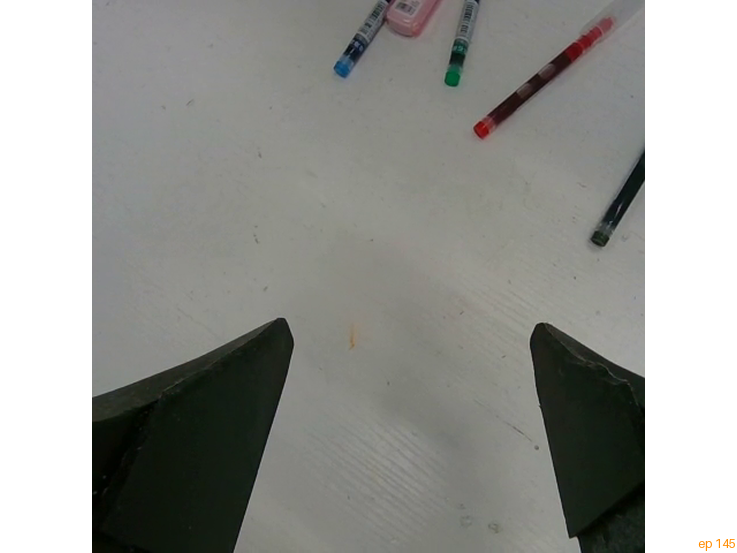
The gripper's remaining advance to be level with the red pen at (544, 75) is 7.7 inches.
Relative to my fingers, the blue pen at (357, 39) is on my left.
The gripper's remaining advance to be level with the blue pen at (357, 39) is 9.1 inches.
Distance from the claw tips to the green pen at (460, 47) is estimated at 8.6 inches.
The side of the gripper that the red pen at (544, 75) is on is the right.
